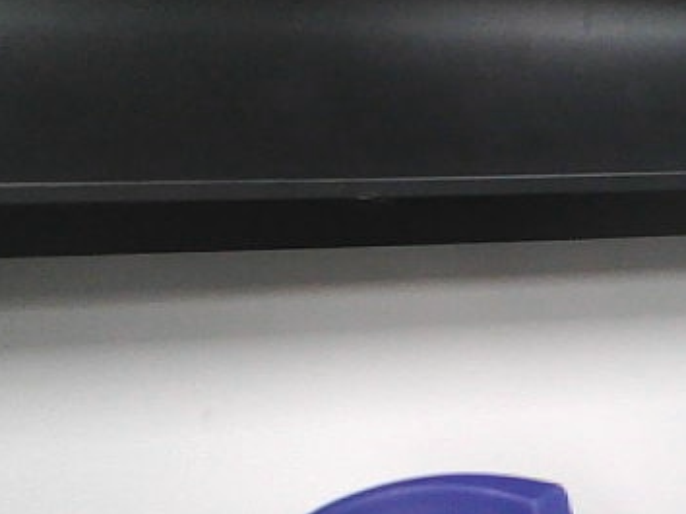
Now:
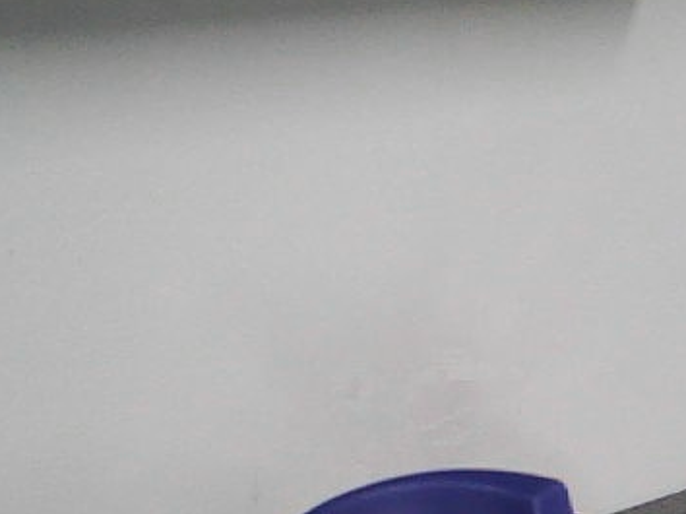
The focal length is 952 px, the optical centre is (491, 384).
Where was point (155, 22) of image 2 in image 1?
[588, 325]
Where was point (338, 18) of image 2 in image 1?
out of view
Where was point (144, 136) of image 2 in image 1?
[564, 406]
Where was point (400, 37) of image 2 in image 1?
out of view
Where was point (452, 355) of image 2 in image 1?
out of view
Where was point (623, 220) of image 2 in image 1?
out of view
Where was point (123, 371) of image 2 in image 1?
out of view
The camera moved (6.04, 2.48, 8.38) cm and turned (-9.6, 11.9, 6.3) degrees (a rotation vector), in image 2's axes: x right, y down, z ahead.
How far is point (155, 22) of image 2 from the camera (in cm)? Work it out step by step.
Match in image 1: (588, 325)
Lens distortion: small
Without the rotation = (588, 325) rotated by (9.6, -11.9, -6.3) degrees = (373, 162)
Shift in x = 373 - 155 = 218 px
Pixels from centre = 373 - 491 = -118 px
Depth = (focal length * move right - pixels from centre * move ahead) / shift = (952 * 6.04 - (-118) * 8.38) / 218 = (5750.08 - (-988.84)) / 218 = 6738.92 / 218 = 30.9 cm
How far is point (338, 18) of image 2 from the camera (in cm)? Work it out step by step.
Match in image 1: out of view, so can't triangulate
Depth ~ 33.9 cm
